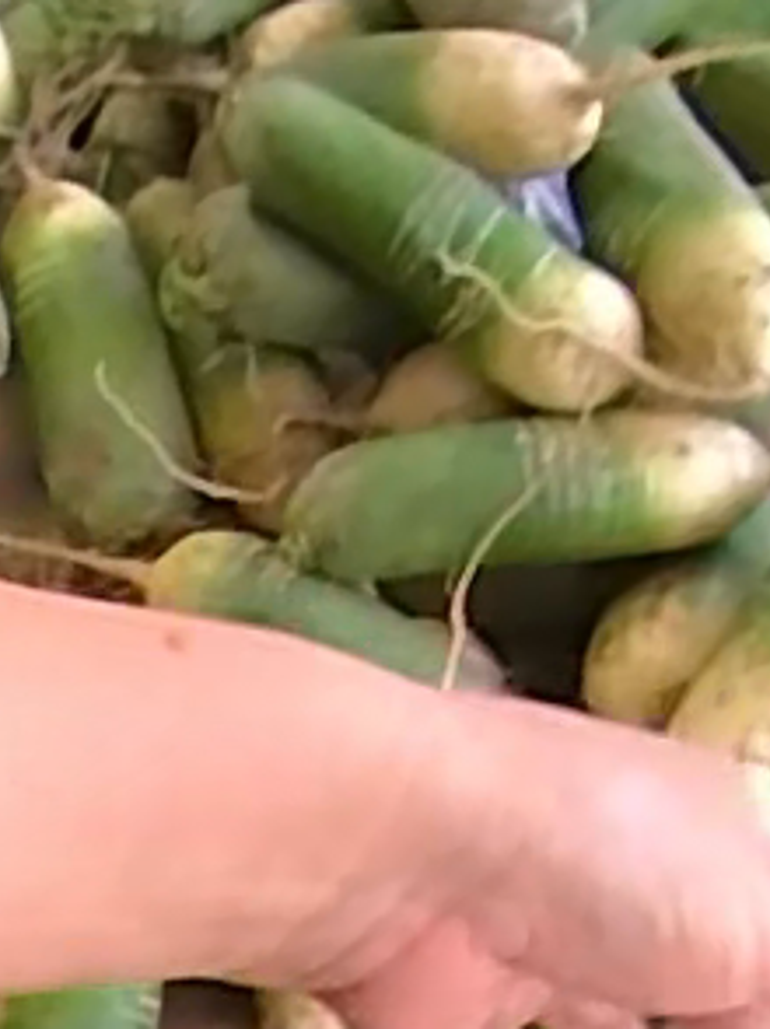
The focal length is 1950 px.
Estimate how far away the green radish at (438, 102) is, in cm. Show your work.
Edge pixels: (329, 41), (577, 162)
Real span: about 10.5 cm
Apparent span = sqrt((577 - 329)^2 + (162 - 41)^2) = 276 px
Distance from the camera = focal length * real span / apparent span = 1950 * 10.5 / 276 = 74.2 cm
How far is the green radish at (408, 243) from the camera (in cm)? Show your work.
Edge pixels: (234, 92), (629, 387)
Real span: about 17.8 cm
Apparent span = sqrt((629 - 234)^2 + (387 - 92)^2) = 493 px
Distance from the camera = focal length * real span / apparent span = 1950 * 17.8 / 493 = 70.4 cm
